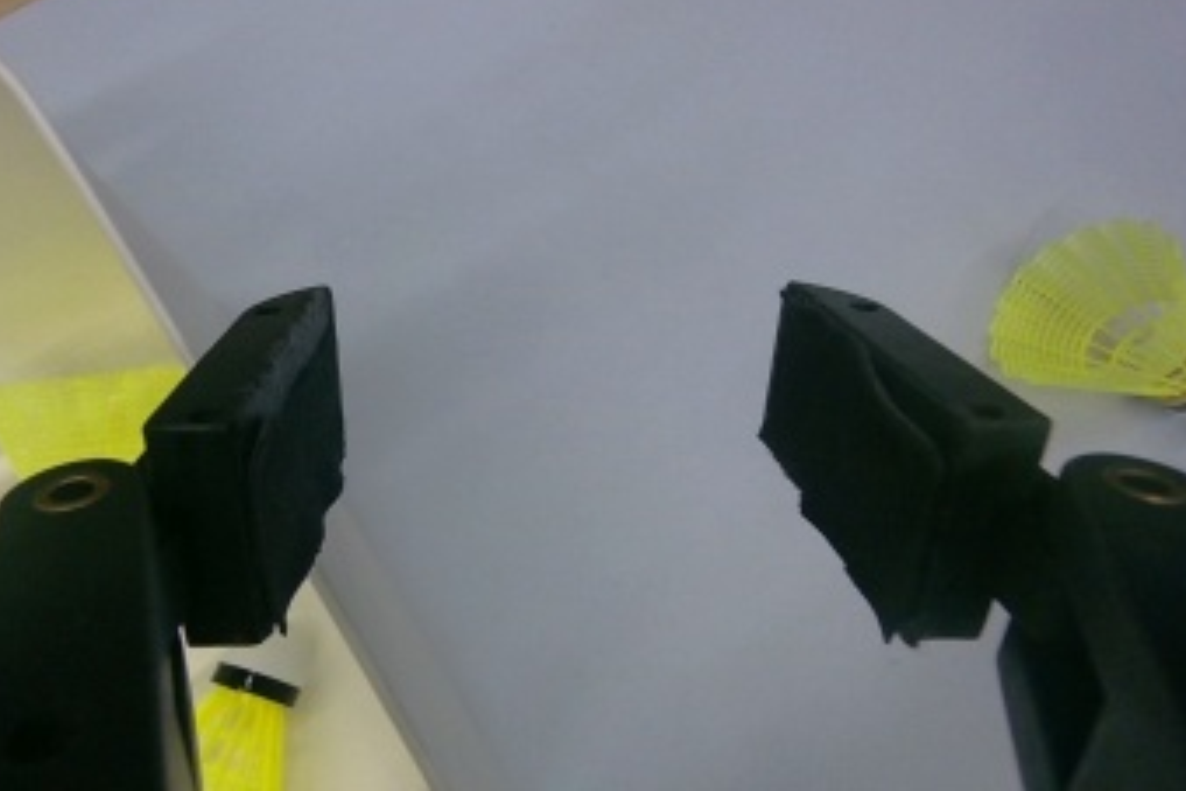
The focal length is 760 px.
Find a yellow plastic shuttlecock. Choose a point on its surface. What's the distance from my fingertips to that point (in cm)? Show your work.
Where the fingertips would meet: pixel (571, 385), depth ≈ 11.2 cm
Yellow plastic shuttlecock: pixel (1100, 323), depth ≈ 28.5 cm
Ahead = object depth − fingertip depth = 28.5 − 11.2 = 17.3 cm
Right of the fingertips ≈ 21.6 cm
Down from the fingertips ≈ -2.0 cm
Distance = √(ahead² + right² + down²) = √(17.3² + 21.6² + (-2.0)²) = 27.7 cm
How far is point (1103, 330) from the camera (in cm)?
28.6
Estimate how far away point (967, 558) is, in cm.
7.7
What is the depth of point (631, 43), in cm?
31.2
